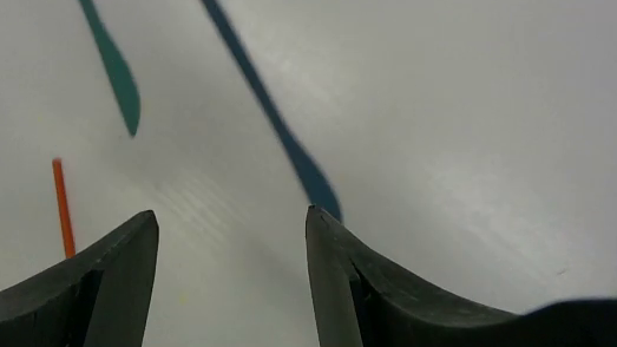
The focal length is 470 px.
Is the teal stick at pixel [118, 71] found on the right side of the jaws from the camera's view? no
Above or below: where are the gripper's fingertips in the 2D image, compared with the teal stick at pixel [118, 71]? below
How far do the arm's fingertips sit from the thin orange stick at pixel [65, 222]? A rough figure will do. 0.16 m
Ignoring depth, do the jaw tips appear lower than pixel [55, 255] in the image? no
